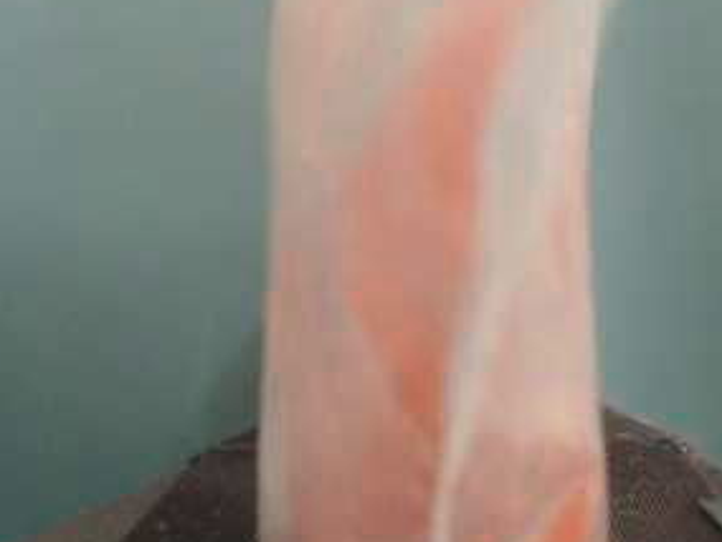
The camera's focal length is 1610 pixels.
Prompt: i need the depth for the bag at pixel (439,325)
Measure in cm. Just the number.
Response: 10.9

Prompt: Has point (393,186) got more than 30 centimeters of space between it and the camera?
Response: No.

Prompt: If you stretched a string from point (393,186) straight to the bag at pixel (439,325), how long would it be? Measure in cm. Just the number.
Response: 1.0

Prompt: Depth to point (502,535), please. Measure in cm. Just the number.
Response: 10.9

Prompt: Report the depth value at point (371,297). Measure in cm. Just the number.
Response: 11.1

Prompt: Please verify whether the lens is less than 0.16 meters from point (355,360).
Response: Yes.

